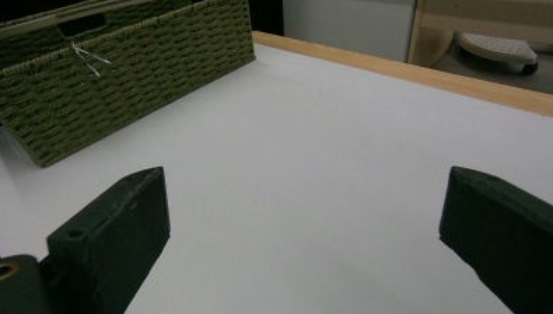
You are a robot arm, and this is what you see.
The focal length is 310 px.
Question: which of the surface at x=532, y=219 and the surface at x=251, y=107 does the camera see from farther away
Answer: surface at x=251, y=107

Question: Is the surface at x=457, y=20 more than 200 centimeters from where the picture was taken? Write 1 for yes and 0 for no.
Answer: 0

Question: Distance of the surface at x=38, y=159 from the lens? In centimeters, please. Number only.
Answer: 37.2

